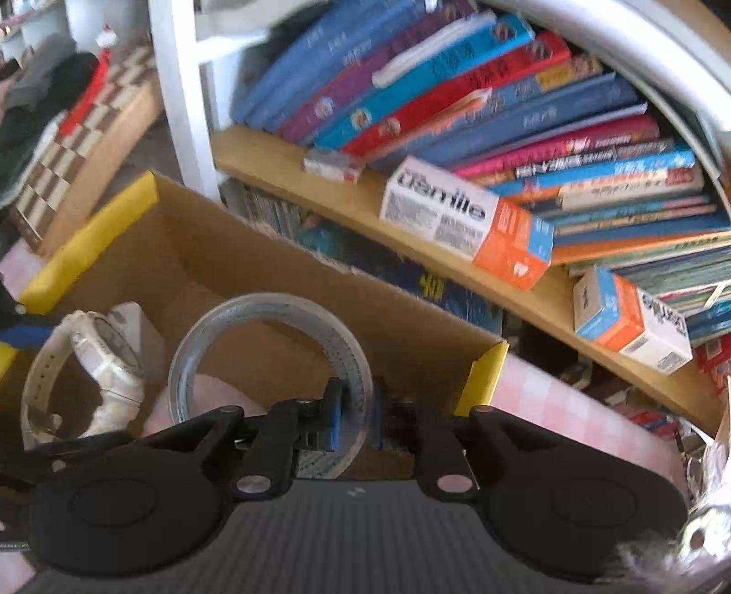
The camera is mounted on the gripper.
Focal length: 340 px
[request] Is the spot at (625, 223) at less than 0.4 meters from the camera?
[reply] yes
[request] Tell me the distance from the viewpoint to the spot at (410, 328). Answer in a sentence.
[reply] That's 0.166 meters.
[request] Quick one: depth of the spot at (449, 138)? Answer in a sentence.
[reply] It's roughly 0.254 meters from the lens.
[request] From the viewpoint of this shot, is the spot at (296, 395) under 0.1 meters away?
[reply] no
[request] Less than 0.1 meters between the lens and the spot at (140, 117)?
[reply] no
